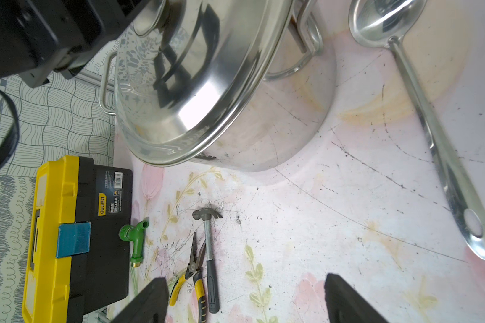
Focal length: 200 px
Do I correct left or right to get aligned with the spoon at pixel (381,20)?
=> Right for the spoon at pixel (381,20).
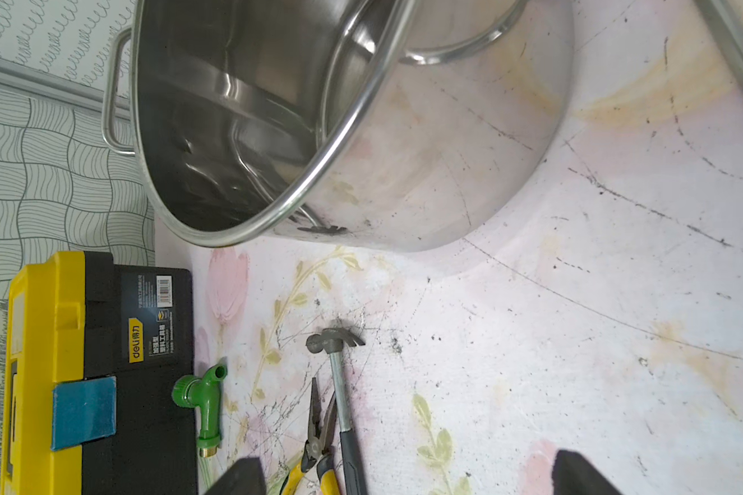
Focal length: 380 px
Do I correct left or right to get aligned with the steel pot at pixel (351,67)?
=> Left for the steel pot at pixel (351,67).
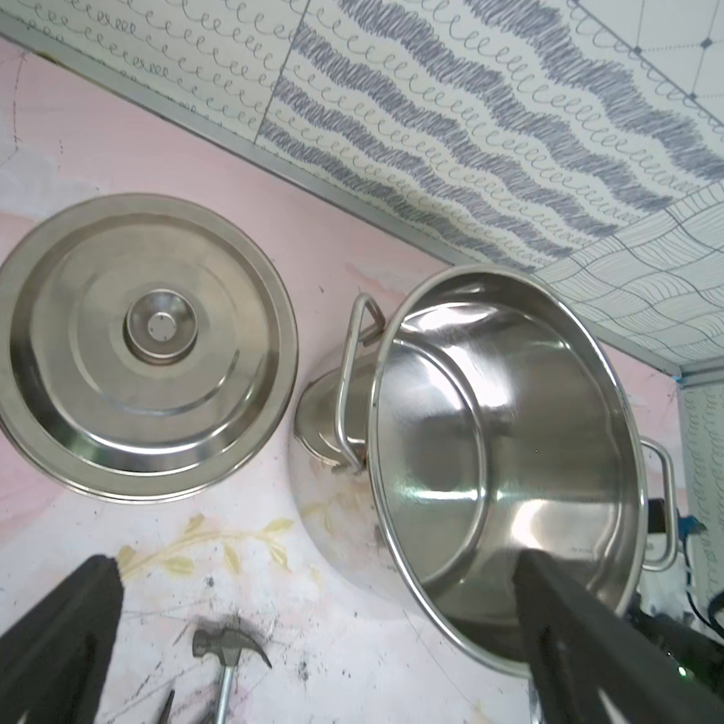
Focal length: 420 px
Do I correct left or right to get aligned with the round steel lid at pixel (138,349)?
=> Left for the round steel lid at pixel (138,349).
